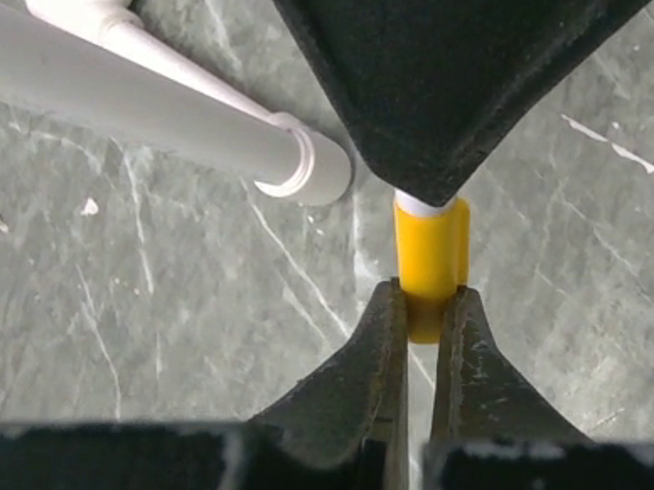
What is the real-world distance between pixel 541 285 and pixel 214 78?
0.201m

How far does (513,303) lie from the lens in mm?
323

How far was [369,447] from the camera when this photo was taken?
0.238 ft

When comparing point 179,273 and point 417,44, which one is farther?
point 179,273

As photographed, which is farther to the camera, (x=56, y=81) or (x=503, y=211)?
(x=503, y=211)

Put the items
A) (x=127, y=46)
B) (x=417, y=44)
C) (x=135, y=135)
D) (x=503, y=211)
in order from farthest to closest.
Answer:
1. (x=127, y=46)
2. (x=503, y=211)
3. (x=135, y=135)
4. (x=417, y=44)

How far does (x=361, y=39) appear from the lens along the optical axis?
0.086 m

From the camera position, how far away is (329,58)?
90mm

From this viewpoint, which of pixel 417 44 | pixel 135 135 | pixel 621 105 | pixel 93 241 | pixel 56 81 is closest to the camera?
pixel 417 44

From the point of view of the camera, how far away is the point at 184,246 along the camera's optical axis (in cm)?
41.9

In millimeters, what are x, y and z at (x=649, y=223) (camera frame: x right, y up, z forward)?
(139, 9, 295)

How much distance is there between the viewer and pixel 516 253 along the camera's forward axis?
0.324 meters

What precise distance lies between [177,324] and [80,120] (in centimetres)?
19.7

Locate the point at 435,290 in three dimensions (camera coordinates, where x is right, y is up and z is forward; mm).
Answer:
(21, -9, 138)

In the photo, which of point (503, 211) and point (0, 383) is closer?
point (503, 211)

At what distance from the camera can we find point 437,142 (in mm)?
93

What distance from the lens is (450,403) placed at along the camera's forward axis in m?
0.087

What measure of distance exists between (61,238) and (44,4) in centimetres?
13.5

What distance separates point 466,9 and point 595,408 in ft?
0.866

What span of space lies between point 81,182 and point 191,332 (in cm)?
12.1

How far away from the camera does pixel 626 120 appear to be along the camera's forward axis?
30.3 centimetres

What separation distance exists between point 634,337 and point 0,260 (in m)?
0.380

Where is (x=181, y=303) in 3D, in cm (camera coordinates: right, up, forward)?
(-7.6, -3.1, 41.6)
